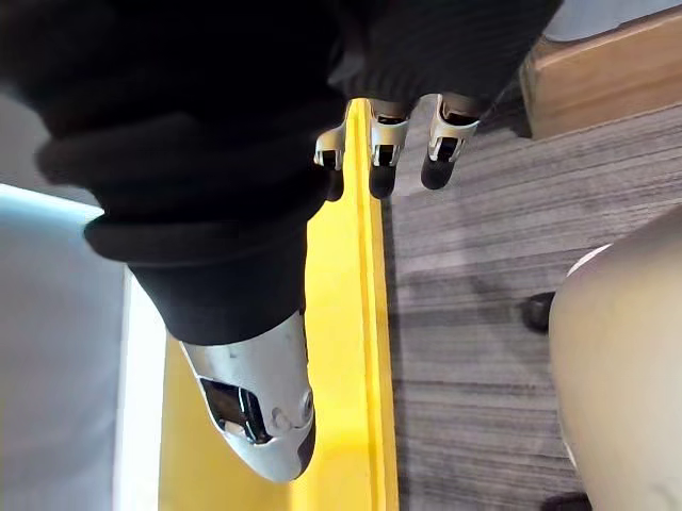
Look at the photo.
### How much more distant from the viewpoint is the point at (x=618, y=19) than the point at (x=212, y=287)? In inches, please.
10.6 in

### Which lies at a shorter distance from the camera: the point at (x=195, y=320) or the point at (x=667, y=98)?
the point at (x=195, y=320)

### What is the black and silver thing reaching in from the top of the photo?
It is a robotic hand with black and silver fingers.

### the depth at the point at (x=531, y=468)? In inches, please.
19.5 in

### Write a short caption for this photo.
A robot hand hovers over a bright yellow surface beside a grey streaked floor.

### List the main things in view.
robot hand, yellow panel, grey striped floor, wooden piece, pale rounded object

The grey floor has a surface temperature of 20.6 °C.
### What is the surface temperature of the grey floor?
The grey floor's surface temperature is 20.6 °C.

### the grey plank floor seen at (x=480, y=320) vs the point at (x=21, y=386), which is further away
the point at (x=21, y=386)

